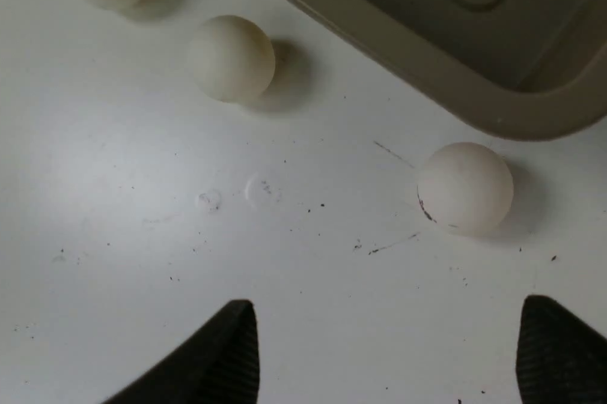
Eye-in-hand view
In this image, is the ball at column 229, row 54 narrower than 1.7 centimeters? No
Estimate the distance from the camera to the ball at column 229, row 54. 23.8 centimeters
